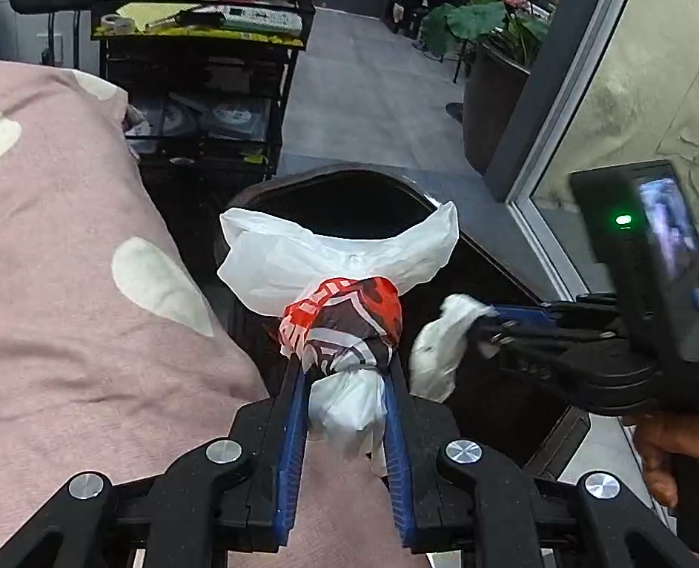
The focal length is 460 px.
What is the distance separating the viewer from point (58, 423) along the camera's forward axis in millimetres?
141

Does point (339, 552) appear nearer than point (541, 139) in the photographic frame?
Yes

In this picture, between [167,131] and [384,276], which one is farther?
[167,131]

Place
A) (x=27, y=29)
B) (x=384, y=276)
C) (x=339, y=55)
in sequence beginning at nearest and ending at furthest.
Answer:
(x=384, y=276) → (x=27, y=29) → (x=339, y=55)

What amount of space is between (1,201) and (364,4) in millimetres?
4388

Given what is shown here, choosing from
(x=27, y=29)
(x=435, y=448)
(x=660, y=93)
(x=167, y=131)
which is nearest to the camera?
(x=435, y=448)

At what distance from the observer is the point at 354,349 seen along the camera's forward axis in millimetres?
117

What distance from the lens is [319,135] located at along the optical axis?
1.983 metres

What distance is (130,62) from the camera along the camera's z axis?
66.9 centimetres

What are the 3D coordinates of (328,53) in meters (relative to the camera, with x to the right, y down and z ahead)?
(-0.145, -1.559, 2.805)

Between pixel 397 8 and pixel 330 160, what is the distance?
2.789 metres

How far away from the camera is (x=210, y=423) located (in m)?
0.159

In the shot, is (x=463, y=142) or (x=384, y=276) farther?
(x=463, y=142)

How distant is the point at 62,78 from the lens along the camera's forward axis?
1.074 ft

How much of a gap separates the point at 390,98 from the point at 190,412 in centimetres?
260.0

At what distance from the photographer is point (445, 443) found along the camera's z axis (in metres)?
0.083

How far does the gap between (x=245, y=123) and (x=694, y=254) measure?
741 millimetres

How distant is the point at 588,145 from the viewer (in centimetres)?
147.9

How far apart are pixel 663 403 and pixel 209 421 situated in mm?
176

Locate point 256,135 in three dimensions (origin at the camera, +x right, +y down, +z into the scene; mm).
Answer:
(-164, -259, 757)

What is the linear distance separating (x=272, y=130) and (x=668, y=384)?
2.492 feet

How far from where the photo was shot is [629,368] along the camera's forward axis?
149 mm

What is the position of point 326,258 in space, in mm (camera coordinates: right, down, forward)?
(-8, -9, 155)
